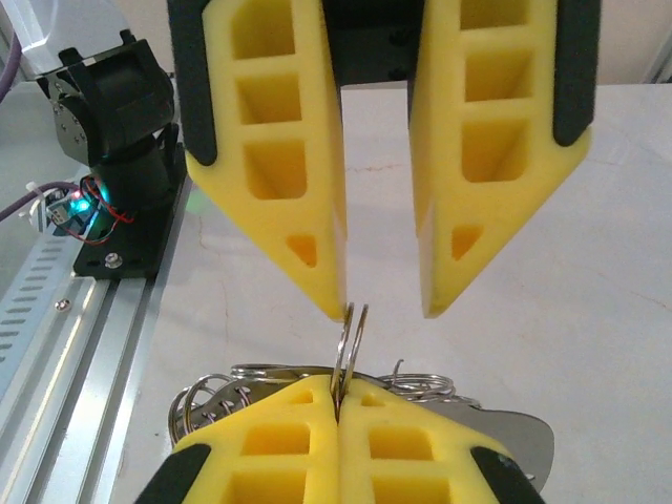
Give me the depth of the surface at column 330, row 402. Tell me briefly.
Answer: Its depth is about 0.079 m.
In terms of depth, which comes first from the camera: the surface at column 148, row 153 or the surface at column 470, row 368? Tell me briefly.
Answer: Closer: the surface at column 470, row 368
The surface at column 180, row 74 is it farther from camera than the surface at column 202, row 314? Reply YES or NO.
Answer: NO
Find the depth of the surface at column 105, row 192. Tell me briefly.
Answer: The surface at column 105, row 192 sits about 0.364 m away.
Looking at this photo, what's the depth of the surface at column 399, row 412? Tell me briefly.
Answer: Somewhere near 0.075 m.
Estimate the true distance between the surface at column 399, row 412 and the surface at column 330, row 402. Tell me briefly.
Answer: approx 0.013 m
